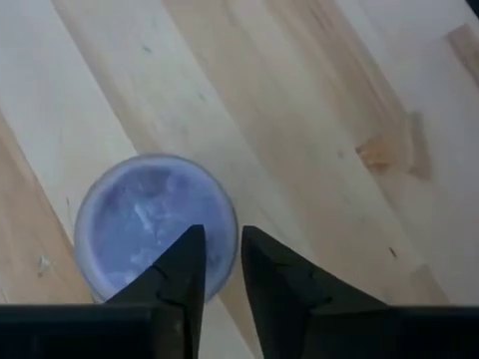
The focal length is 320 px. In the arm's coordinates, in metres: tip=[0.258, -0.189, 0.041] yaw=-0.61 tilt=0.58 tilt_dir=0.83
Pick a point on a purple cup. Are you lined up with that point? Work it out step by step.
Purple cup: pixel (156, 228)
Where the gripper would land: (224, 239)
Error right in the picture ≈ -0.023 m
Error up in the picture ≈ 0.003 m
Picture right, in the arm's axes = (cos(yaw), sin(yaw)) = (cos(-0.61), sin(-0.61)) = (0.820, -0.573)
Picture up, in the arm's axes = (-sin(yaw), cos(yaw)) = (0.573, 0.820)
Move = error right * picture right + error up * picture up = -0.023 * (0.820, -0.573) + 0.003 * (0.573, 0.820) = (-0.017, 0.016) m
New position = tip + move = (0.258, -0.189) + (-0.017, 0.016) = (0.241, -0.173) m
Length of the move = sqrt((-0.017)^2 + 0.016^2) = 0.023 m
Lined up (within 0.02 m)? 0.023 >= 0.02, so no
